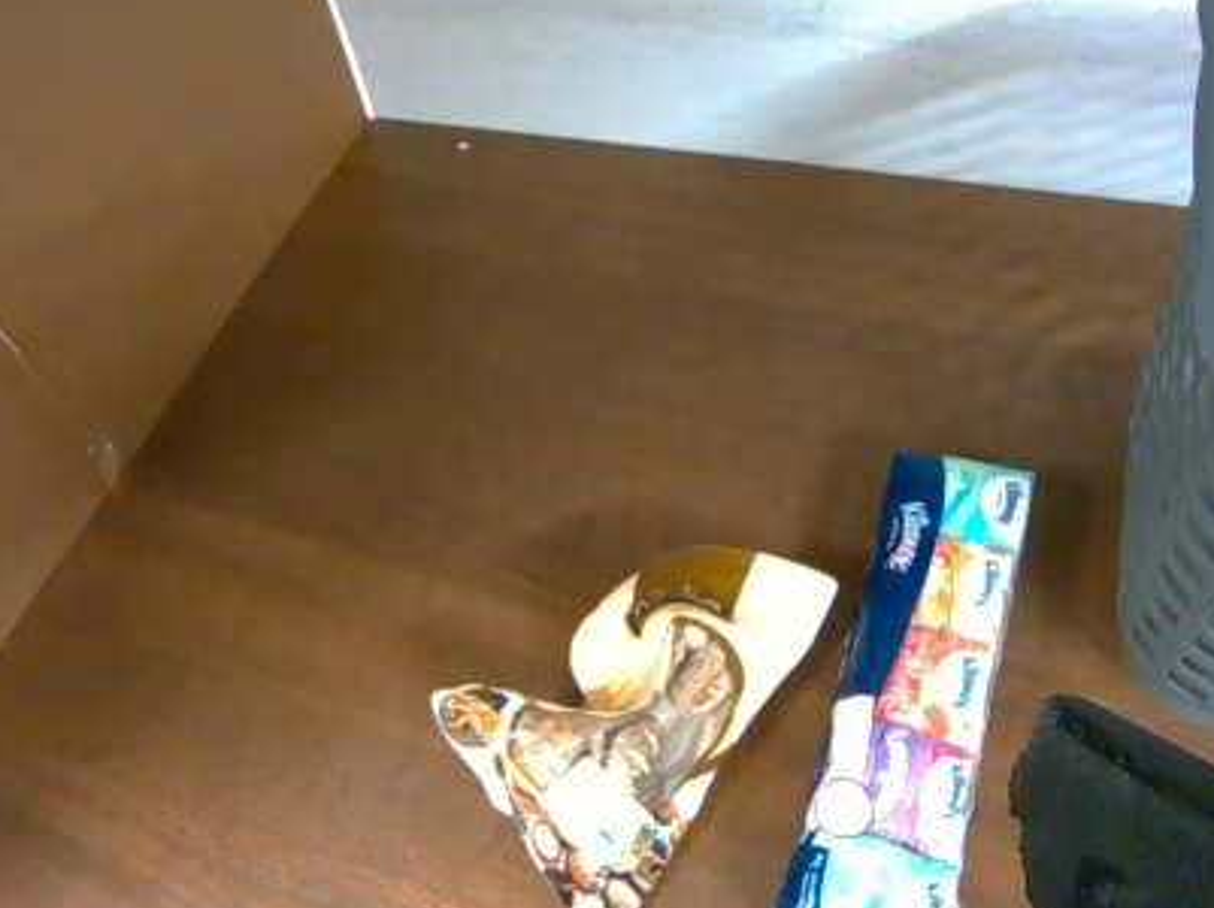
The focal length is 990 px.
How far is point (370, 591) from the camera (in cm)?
62.6
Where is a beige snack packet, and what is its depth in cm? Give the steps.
Position in the image: (688, 643)
Edges: (516, 822), (831, 602)
Size in the image = √((831 - 516)² + (822 - 602)²) = 384 px
Real size ≈ 19.9 cm
Depth = focal length · real size / size in the image = 990 · 19.9 / 384 = 51.3 cm
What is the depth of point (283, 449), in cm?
70.8
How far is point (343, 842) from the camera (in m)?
0.536
